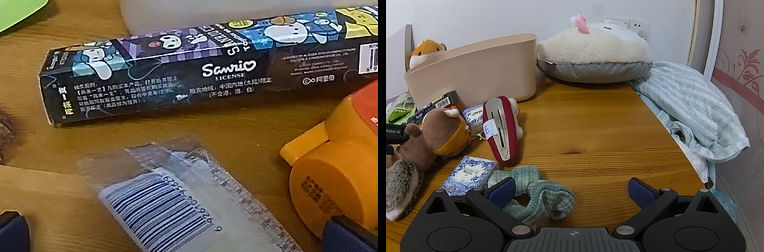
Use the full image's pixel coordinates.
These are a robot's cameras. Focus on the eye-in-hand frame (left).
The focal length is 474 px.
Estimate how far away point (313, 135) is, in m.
0.170
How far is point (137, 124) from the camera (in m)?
0.195
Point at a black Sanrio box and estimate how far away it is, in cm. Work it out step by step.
Position in the image: (241, 68)
Edge pixels: (236, 20), (247, 95)
Size in pixels = √((247 − 236)² + (95 − 20)²) = 76 px
Actual size ≈ 3.0 cm
Depth = focal length × actual size / size in pixels = 474 × 3.0 / 76 = 18.7 cm
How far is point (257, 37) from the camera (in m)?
0.169
